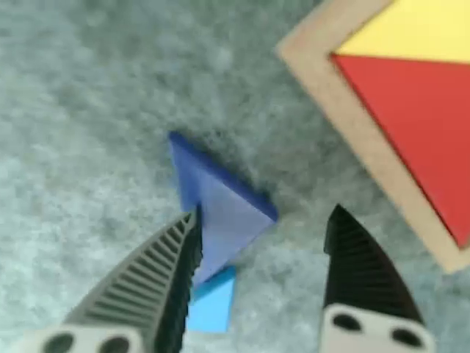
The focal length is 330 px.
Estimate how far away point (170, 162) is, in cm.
11.6
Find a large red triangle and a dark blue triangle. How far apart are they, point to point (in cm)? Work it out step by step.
Large red triangle: pixel (416, 99), depth ≈ 10.0 cm
Dark blue triangle: pixel (237, 213), depth ≈ 11.6 cm
Offset across the image ≈ 6.4 cm
Depth offset = 11.6 - 10.0 = 1.6 cm
Total distance = √(offset across the image² + depth offset²) = √(6.4² + 1.6²) = 6.6 cm
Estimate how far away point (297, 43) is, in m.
0.091
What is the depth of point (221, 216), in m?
0.118
